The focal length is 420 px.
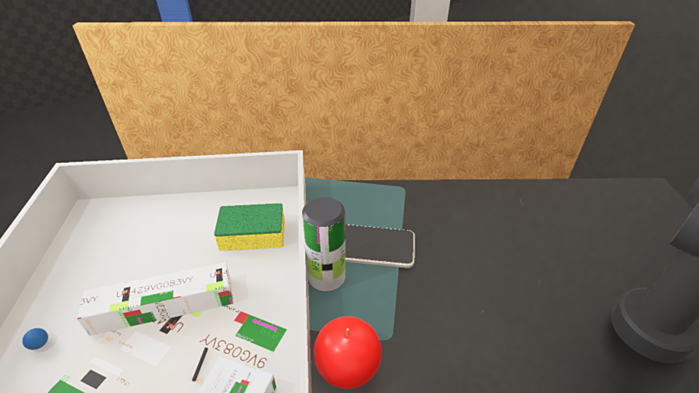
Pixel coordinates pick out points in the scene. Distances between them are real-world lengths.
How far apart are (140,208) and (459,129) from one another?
0.73m

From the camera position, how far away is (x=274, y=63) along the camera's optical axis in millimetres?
916

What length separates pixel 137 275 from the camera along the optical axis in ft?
1.97

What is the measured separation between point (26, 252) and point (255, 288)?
0.33 meters

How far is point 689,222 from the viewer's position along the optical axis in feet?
1.37

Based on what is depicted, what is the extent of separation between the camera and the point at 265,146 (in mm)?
1056

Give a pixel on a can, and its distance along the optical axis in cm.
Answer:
(324,242), 51.4 cm

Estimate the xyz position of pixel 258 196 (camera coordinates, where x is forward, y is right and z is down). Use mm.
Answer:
(732, -159, 1)

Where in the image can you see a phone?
[379, 246]

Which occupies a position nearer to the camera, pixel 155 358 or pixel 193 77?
pixel 155 358

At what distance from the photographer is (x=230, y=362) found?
460mm

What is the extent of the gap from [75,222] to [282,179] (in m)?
0.34

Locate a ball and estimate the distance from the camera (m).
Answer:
(35, 338), 0.500 m

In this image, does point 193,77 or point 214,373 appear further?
point 193,77

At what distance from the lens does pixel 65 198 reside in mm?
691

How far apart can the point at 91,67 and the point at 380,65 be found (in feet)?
2.07

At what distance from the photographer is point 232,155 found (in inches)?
27.64

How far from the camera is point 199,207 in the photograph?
71.1 cm

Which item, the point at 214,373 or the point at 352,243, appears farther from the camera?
the point at 352,243

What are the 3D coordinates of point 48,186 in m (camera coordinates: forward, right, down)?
(0.649, -0.465, -0.015)
